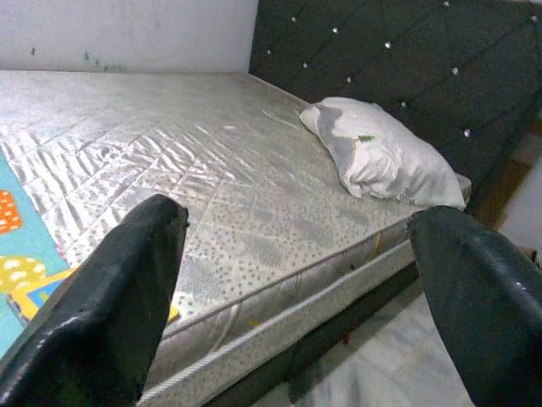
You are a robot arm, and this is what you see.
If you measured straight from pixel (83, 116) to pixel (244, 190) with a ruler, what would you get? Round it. Estimated: 0.57m.
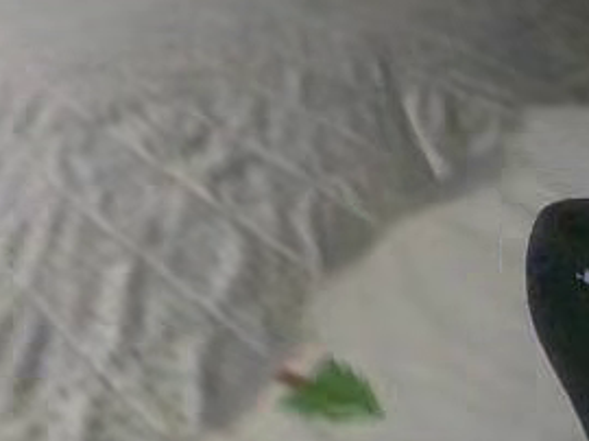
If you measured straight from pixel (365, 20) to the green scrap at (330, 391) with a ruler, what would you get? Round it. Estimated: 0.74m.
